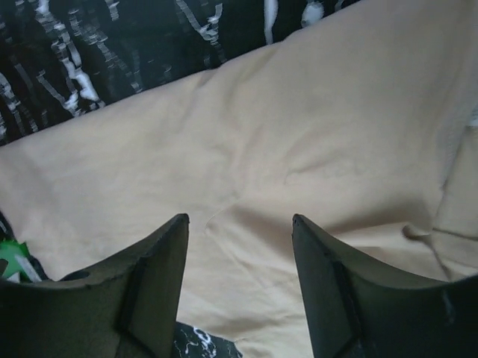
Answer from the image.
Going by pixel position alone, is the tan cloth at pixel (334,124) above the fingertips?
Yes
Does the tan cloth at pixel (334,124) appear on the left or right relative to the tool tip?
Right
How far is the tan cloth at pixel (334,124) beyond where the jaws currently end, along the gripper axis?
Roughly 8 centimeters
